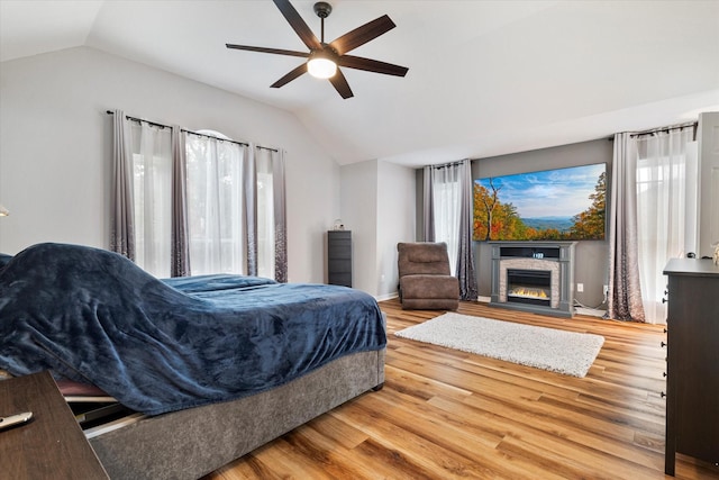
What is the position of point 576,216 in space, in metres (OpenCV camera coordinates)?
(3.02, -0.33, 4.59)

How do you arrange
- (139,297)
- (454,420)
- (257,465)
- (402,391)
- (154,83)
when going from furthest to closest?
1. (154,83)
2. (402,391)
3. (454,420)
4. (257,465)
5. (139,297)

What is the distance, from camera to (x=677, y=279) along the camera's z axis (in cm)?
145

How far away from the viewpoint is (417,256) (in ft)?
17.3

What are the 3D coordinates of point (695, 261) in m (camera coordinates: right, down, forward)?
(2.04, 0.13, 2.01)

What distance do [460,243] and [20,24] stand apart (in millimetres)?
5498

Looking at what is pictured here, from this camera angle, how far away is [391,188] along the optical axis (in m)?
5.80

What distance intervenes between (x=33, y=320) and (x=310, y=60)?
2.26 metres

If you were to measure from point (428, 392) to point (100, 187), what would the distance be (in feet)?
12.1

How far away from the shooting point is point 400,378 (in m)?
2.51

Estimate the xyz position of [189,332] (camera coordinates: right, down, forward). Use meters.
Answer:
(-0.72, 0.39, 1.40)

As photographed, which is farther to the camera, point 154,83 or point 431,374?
point 154,83

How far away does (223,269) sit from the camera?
422 centimetres

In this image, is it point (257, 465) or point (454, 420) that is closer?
point (257, 465)

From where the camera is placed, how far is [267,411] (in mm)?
1662

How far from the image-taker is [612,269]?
4.20 metres

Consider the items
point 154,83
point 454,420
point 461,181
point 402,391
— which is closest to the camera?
point 454,420

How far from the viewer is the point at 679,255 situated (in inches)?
152

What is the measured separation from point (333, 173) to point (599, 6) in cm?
405

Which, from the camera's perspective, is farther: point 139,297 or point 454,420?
point 454,420

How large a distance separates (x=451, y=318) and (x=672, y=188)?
9.78ft

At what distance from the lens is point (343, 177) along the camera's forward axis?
5938 mm

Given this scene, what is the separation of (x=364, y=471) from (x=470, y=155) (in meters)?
4.81
